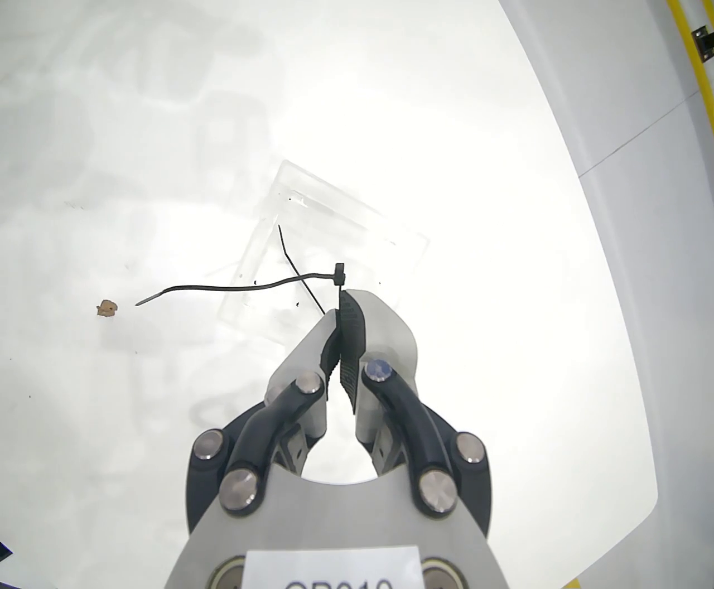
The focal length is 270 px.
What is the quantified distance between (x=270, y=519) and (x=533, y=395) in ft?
0.86

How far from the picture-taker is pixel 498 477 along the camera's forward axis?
24.7 centimetres

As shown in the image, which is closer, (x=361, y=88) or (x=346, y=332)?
(x=346, y=332)

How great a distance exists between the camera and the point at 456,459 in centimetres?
6.7

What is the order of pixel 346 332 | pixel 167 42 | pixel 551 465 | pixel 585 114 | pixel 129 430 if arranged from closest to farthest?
pixel 346 332, pixel 167 42, pixel 129 430, pixel 551 465, pixel 585 114

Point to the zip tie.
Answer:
[251,288]

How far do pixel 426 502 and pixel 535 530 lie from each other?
0.35 m

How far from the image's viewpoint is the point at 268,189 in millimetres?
182

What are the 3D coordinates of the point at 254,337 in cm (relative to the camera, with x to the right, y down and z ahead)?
(-6.7, 3.2, 19.7)

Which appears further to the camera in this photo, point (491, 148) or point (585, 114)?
point (585, 114)

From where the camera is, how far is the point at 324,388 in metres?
0.09

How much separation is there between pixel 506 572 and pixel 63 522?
1.397ft

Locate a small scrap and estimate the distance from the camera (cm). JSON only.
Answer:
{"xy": [107, 307], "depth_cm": 18.1}

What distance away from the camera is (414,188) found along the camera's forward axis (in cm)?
19.4

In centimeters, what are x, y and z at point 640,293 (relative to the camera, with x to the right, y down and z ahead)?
(113.9, -0.5, 96.8)

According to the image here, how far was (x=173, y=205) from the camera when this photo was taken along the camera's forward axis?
0.18m

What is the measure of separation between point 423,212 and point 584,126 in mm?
1054

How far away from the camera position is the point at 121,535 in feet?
0.68

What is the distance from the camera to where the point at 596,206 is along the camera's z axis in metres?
0.86

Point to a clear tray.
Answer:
[390, 226]
